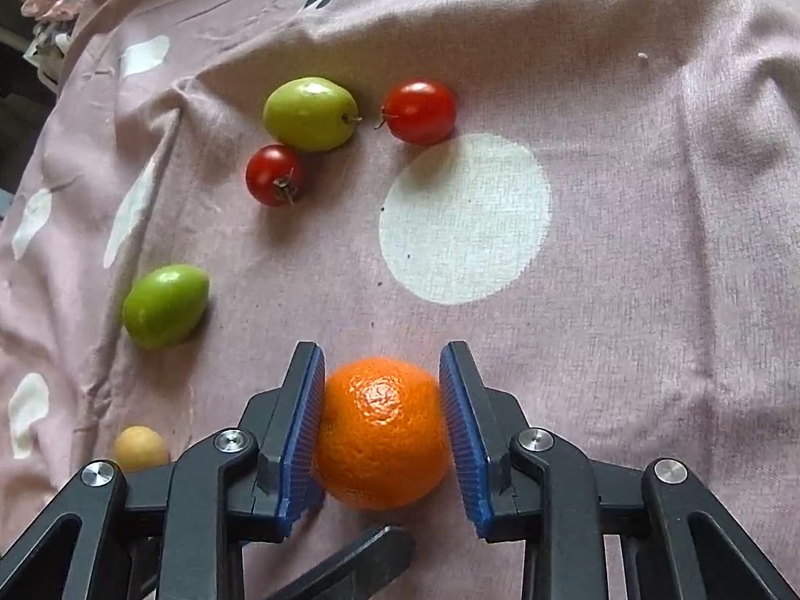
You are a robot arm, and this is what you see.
### If the small yellow fruit @ column 139, row 447 had to be moved to sit on the centre marker, should it go right or left?
Right.

### Picture this frame reflected across its horizontal center line. On which side of the dark red tomato @ column 419, row 111, right or left, does the small yellow fruit @ column 139, row 447 land?
Left.

### Dragging both straight at the camera, does the dark red tomato @ column 419, row 111 reach it before the orange @ column 382, row 450?
No.

### If someone wrongly assumed the orange @ column 382, row 450 and the dark red tomato @ column 419, row 111 were equally far from the camera, would they underestimate or overestimate how big the dark red tomato @ column 419, row 111 is compared with the orange @ column 382, row 450?
Underestimate.

